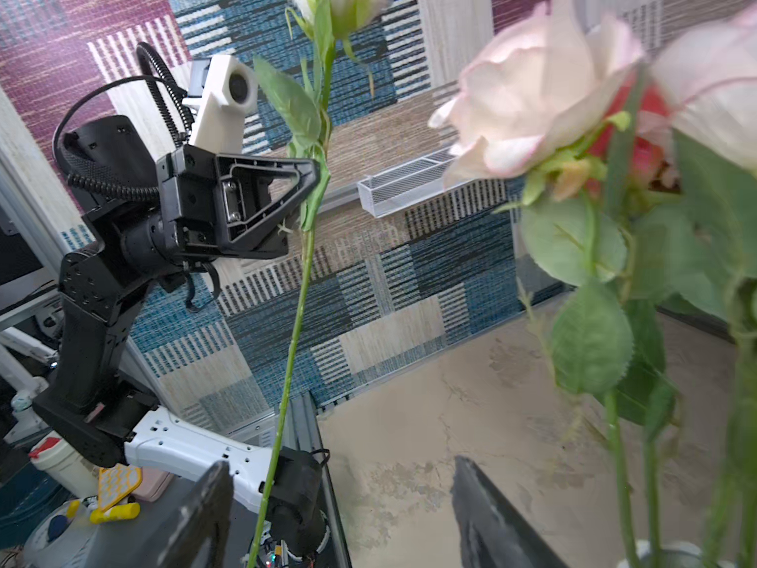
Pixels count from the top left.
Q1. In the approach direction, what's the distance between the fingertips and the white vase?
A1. 4.4 cm

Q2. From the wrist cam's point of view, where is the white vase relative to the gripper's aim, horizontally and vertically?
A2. Right by 19.6 cm, down by 12.4 cm

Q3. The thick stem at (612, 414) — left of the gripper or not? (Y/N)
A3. N

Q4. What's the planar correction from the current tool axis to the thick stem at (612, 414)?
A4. Right by 13.5 cm, down by 3.7 cm

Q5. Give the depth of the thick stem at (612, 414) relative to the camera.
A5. 16.5 cm

